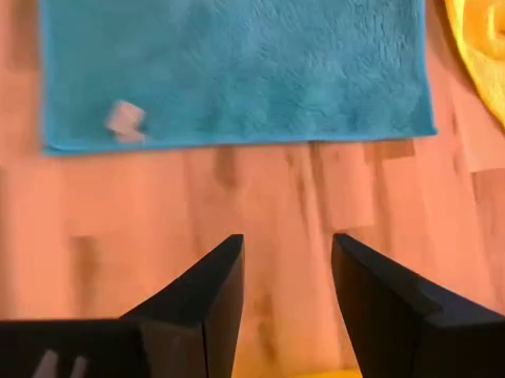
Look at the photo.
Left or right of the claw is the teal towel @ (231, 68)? Left.
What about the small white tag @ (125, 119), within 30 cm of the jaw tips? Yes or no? Yes.
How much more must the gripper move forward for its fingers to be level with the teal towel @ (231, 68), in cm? 18.3 cm.
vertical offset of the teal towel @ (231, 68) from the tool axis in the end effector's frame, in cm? Up 5.1 cm.
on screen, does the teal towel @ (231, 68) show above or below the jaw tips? Above.
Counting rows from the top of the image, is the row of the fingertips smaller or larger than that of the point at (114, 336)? Smaller.
